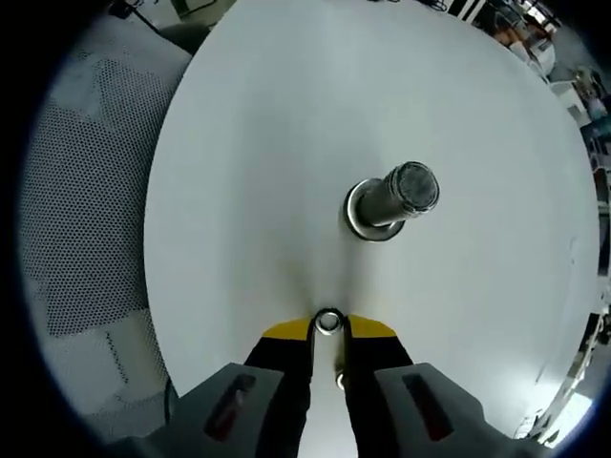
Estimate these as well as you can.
The camera's distance to point (x=252, y=199) comes out to 5.0 in.
The range from the camera to point (x=449, y=161) is 5.2 in.
From point (x=449, y=161) to point (x=256, y=204) it is 5.9 in.
